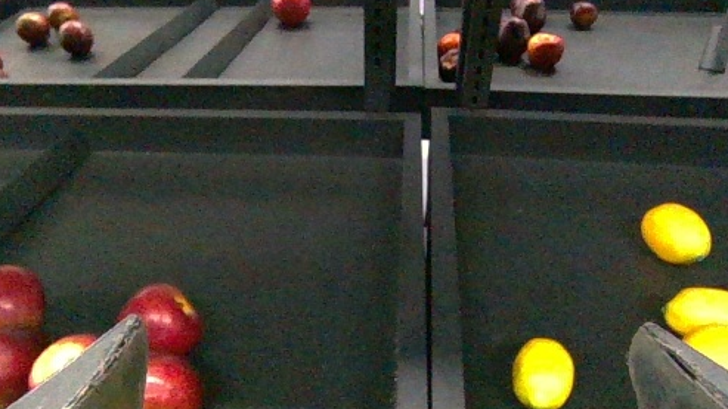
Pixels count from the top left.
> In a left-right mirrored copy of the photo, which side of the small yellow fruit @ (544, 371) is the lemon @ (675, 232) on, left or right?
left
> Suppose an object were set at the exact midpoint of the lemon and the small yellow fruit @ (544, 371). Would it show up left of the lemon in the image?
yes
